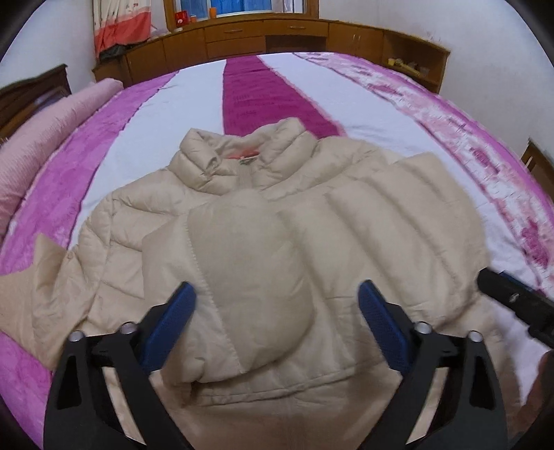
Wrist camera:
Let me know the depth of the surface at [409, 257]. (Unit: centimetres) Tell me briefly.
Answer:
The estimated depth of the surface at [409, 257] from the camera is 14.2cm.
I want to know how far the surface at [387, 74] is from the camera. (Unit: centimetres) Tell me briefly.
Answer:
From where the picture was taken, the surface at [387, 74] is about 70.1cm away.
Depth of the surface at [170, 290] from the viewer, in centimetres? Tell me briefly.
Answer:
Seen from the camera, the surface at [170, 290] lies at a depth of 11.0cm.
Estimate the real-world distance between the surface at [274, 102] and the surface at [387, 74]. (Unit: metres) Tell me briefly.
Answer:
The surface at [274, 102] and the surface at [387, 74] sit about 0.731m from each other.
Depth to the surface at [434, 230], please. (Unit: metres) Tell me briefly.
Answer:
The distance from the camera to the surface at [434, 230] is 0.151m.
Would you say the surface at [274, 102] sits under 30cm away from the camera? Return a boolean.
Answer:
false
